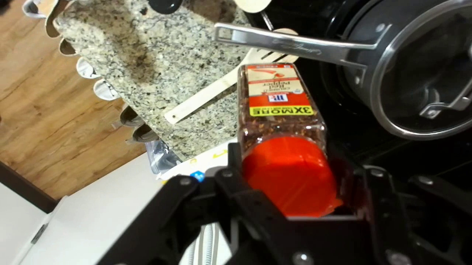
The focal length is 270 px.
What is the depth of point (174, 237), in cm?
9.5
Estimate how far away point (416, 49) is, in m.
0.318
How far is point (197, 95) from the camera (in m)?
0.498
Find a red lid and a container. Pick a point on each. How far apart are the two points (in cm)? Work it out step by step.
Red lid: at (285, 166), depth ≈ 13.7 cm
Container: at (282, 126), depth ≈ 15.7 cm
Gap in the image plane ≈ 2.1 cm
Depth gap = 15.7 - 13.7 = 2.0 cm
Distance = √(gap in the image plane² + depth gap²) = √(2.1² + 2.0²) = 2.9 cm
